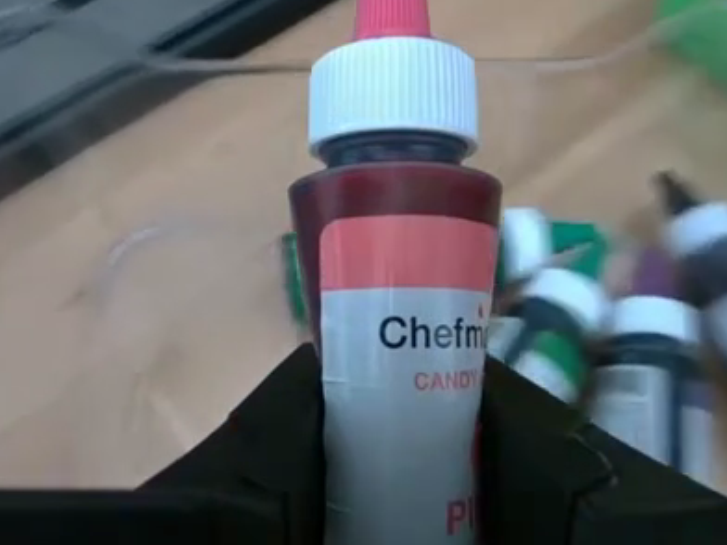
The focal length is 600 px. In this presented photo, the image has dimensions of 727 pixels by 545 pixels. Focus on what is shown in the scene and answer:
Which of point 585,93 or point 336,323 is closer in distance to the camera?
point 336,323

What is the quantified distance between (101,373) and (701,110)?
11.66 inches

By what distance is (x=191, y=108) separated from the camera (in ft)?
0.943

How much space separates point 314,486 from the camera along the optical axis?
0.074 meters

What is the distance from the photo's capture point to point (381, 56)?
0.079 meters

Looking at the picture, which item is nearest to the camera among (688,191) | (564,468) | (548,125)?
(564,468)

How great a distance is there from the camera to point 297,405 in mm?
79

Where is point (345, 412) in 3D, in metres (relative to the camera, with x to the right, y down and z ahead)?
(-0.002, 0.018, 0.078)

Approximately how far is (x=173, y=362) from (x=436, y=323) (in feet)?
0.587

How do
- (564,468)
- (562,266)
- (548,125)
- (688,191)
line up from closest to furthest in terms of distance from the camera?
(564,468) < (562,266) < (688,191) < (548,125)

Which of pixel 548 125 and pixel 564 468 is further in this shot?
pixel 548 125

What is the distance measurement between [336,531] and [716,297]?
0.196m

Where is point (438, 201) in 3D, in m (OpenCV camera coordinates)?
(0.009, -0.009, 0.078)

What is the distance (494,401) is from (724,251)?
18.7cm

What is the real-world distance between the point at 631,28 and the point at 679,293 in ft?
0.516

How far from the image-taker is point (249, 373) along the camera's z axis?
0.231m

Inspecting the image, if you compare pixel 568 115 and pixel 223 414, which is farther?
pixel 568 115

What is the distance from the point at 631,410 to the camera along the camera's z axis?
195 mm

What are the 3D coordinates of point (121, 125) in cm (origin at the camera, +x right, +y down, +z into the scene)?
(-11.5, -7.0, 27.6)

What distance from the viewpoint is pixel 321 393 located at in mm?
84

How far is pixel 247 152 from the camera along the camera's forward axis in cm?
27.7

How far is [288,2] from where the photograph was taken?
0.990 ft
